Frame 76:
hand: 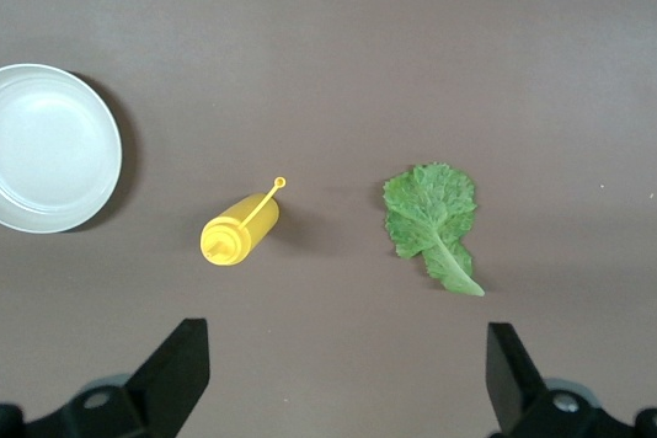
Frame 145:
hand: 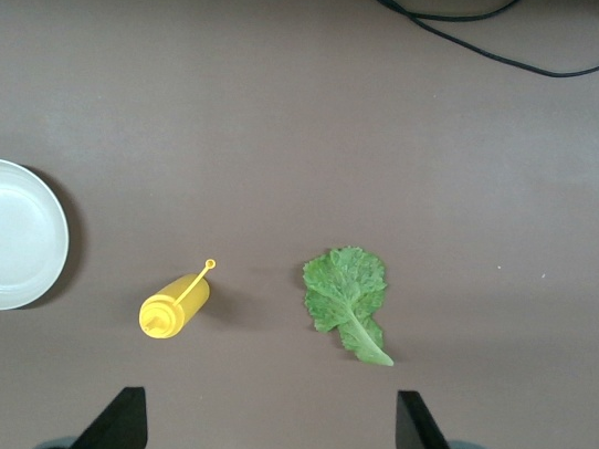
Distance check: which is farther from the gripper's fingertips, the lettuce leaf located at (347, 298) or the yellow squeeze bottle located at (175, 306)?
the lettuce leaf
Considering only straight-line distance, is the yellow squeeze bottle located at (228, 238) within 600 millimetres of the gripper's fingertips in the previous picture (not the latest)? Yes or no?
yes
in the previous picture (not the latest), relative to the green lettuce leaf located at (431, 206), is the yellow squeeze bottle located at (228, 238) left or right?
left
